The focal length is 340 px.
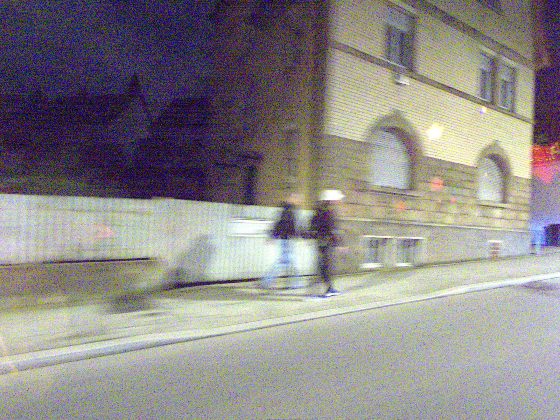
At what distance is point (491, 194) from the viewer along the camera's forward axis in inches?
462

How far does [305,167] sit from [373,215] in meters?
2.04

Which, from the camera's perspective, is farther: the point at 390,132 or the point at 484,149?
the point at 484,149

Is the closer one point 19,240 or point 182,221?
point 19,240

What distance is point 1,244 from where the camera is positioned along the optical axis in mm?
4910

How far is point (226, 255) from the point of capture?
657cm

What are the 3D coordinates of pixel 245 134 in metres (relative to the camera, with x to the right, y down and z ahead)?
(-1.15, -2.41, 11.47)

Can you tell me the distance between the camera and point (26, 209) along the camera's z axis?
16.1 feet

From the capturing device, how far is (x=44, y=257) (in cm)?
510

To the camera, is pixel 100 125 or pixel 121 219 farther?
pixel 100 125

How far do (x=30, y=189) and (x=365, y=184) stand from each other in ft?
22.7

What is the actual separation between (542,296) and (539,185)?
1531cm

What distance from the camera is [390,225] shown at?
8.78m

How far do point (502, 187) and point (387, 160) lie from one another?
5.51 m

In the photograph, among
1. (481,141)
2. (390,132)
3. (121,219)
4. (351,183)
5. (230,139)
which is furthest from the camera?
(230,139)

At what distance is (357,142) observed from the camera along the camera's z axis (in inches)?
325

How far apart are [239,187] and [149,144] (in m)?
7.53

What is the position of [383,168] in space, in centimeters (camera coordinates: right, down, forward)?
(268, -105, 900)

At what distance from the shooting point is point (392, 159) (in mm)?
9168

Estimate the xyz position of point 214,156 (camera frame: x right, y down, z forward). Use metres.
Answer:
(-2.74, -2.12, 14.35)

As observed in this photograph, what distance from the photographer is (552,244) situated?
51.1ft

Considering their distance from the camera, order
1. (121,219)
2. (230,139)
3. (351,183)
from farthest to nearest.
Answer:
(230,139) → (351,183) → (121,219)

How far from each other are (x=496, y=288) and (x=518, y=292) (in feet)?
1.29
